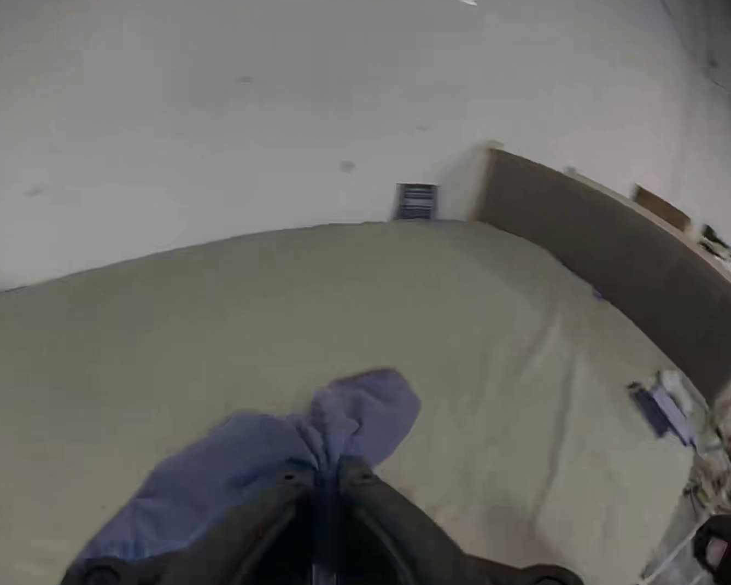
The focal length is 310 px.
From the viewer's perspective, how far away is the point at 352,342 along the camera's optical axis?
1.702 feet

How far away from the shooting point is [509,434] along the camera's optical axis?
0.40 meters

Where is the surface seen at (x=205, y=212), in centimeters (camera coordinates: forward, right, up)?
(82.5, -46.6, 25.2)

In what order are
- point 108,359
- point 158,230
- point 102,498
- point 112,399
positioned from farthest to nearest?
point 158,230 > point 108,359 > point 112,399 > point 102,498

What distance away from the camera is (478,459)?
35.7cm

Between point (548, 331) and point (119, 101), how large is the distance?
119.1 centimetres

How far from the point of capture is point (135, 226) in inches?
28.69

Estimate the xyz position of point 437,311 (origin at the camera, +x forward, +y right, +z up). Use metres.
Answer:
(0.629, 0.148, -0.036)

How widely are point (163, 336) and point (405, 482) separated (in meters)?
0.46

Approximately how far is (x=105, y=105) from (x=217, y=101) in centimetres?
31.6

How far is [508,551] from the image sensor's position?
253 millimetres

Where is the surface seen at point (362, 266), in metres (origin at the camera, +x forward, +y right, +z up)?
(0.764, -0.006, 0.065)

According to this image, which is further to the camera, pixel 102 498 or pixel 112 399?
pixel 112 399

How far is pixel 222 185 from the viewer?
0.81m

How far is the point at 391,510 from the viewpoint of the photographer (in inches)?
2.80

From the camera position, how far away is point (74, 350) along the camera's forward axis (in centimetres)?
39.5

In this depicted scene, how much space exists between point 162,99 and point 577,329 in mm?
1186

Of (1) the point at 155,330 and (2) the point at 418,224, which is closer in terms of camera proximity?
(1) the point at 155,330

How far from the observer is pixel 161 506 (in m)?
0.22

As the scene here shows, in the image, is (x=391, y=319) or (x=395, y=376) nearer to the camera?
(x=395, y=376)

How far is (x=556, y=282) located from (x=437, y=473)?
2.287 feet

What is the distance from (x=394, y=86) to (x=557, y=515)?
1152mm

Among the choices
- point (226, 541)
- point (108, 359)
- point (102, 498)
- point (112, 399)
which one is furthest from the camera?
point (108, 359)
